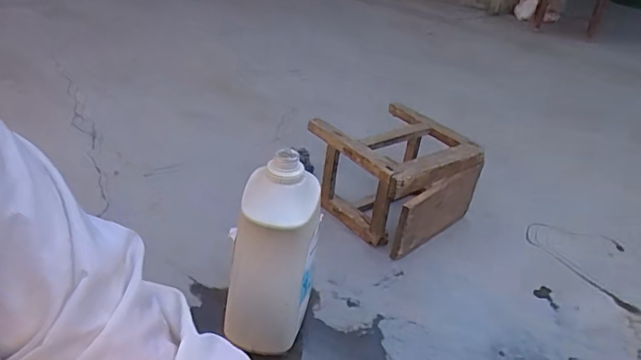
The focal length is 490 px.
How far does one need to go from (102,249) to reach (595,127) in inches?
72.80

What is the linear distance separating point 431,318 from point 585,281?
1.222 feet

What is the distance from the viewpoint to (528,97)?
6.265ft

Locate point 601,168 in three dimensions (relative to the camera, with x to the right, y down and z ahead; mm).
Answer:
(857, -36, 1495)

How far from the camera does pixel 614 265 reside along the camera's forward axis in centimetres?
107.5

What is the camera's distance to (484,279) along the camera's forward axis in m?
1.013

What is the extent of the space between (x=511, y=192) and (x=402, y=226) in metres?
0.492

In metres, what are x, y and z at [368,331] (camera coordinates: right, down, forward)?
(0.085, 0.267, 0.863)

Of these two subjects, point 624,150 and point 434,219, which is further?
point 624,150

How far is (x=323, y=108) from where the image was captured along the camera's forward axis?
184.4 cm

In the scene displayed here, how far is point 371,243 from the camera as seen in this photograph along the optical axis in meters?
1.054

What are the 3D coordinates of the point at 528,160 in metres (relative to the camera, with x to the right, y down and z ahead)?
(0.722, -0.067, 1.701)

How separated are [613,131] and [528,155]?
30.5 centimetres

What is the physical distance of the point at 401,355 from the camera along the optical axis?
0.829m

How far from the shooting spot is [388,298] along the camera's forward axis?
93.5cm

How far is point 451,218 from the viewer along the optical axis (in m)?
1.113

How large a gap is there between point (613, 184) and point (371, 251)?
0.813m

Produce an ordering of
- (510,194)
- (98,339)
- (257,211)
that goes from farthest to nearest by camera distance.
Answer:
(510,194), (257,211), (98,339)

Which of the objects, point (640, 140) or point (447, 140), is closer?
point (447, 140)

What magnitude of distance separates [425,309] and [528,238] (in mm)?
372

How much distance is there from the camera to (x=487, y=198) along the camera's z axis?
1276 mm

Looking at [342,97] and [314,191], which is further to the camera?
[342,97]

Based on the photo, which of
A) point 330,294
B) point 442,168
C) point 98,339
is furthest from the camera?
point 442,168
